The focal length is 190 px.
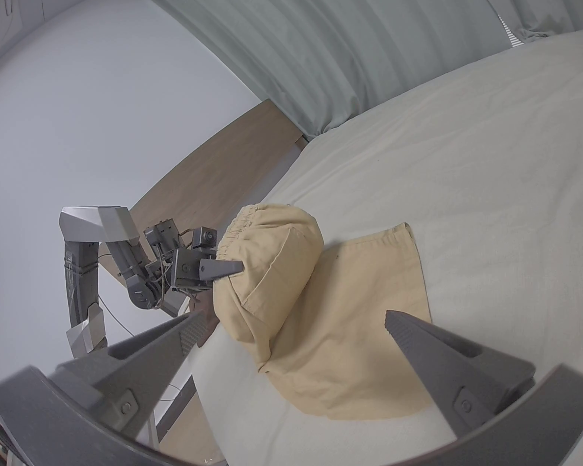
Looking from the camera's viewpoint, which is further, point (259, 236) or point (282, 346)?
point (282, 346)

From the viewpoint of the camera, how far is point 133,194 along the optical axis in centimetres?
81.7

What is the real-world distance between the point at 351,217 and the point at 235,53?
1475 mm

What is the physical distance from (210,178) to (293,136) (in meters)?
0.711

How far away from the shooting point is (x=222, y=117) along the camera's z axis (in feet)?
3.646

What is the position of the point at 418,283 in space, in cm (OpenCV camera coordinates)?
(16.3, 6.7, 21.9)

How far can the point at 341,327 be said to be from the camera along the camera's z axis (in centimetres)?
25.8

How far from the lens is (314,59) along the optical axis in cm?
88.9

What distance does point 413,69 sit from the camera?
0.680 m

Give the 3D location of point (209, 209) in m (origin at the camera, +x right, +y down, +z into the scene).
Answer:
(-0.444, -0.122, 0.988)

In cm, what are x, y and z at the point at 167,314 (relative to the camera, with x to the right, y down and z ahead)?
(-62.5, 42.2, 84.2)

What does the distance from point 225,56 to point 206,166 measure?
924mm

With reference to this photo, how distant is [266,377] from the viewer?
0.277 meters

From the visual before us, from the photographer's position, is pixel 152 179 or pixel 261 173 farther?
pixel 261 173

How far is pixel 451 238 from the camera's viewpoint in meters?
0.216

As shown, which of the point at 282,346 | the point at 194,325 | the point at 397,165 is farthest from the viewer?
the point at 397,165

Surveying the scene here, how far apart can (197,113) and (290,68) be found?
67.6 centimetres

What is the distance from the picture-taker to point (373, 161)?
0.511 metres

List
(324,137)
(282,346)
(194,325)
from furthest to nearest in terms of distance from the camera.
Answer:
(324,137) > (282,346) > (194,325)

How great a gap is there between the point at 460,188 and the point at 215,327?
2.113 ft

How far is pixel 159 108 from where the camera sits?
2.923 ft

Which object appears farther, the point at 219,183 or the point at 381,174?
the point at 219,183

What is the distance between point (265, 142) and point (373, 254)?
45.89 inches
